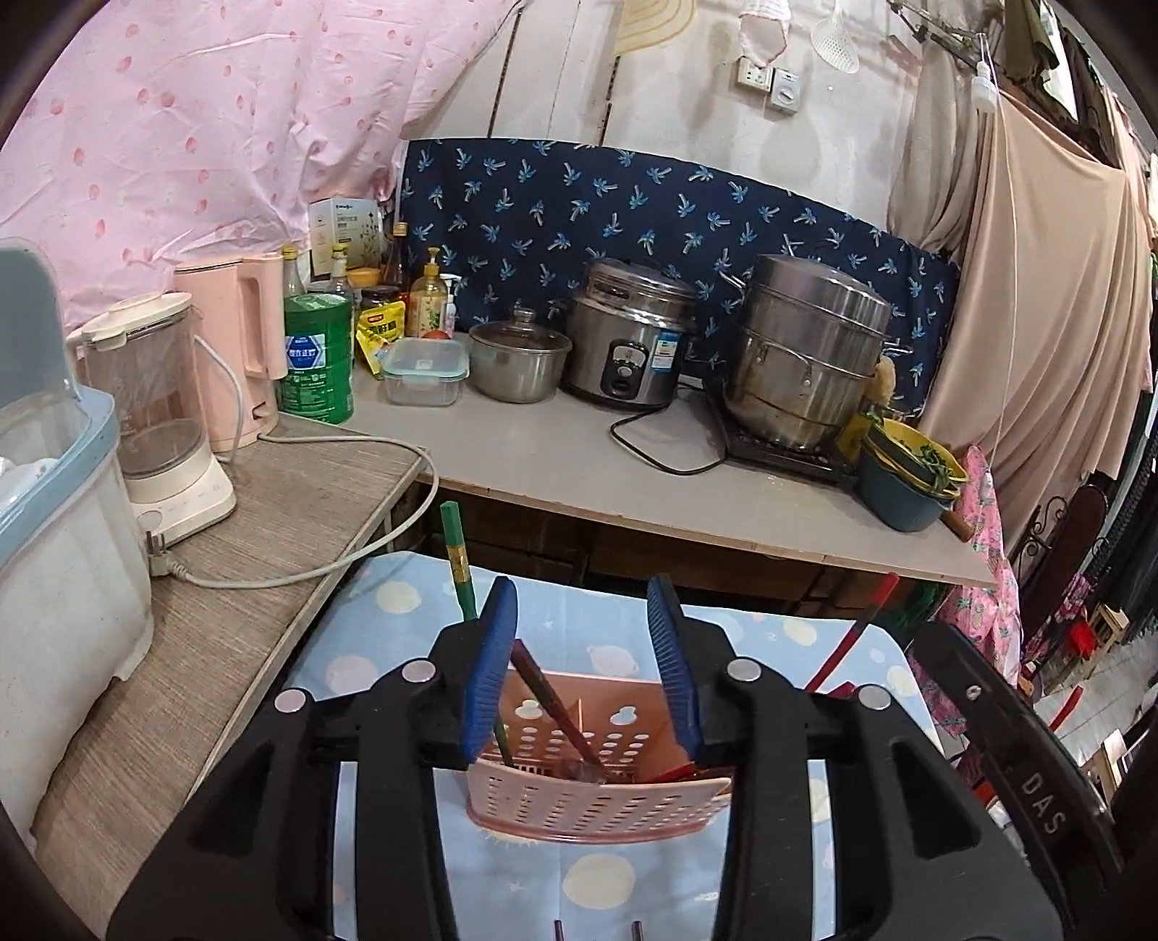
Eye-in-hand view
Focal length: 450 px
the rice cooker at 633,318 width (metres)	0.225
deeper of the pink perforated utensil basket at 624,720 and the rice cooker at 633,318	rice cooker
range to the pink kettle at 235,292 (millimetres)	367
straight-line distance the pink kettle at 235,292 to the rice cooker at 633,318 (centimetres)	61.5
